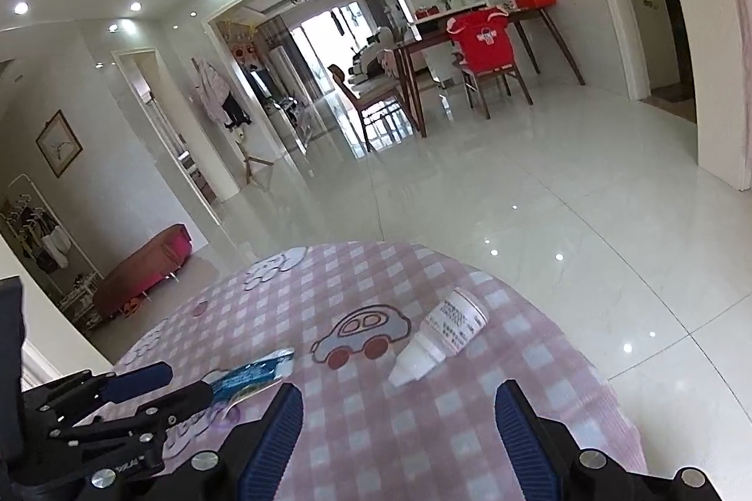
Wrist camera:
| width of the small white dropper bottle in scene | 2.1 centimeters |
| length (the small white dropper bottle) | 5.9 centimeters |
